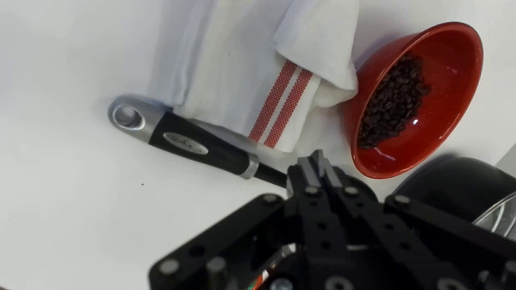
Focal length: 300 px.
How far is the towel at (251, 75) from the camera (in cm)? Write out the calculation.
True size ≈ 15.0 cm
Endpoints: (172, 75), (355, 75)
Apparent size = 355 - 172 = 183 px
Depth = focal length × true size / apparent size = 300 × 15.0 / 183 = 24.6 cm
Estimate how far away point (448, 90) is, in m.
0.327
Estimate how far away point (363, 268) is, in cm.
8.5
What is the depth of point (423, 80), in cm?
33.4
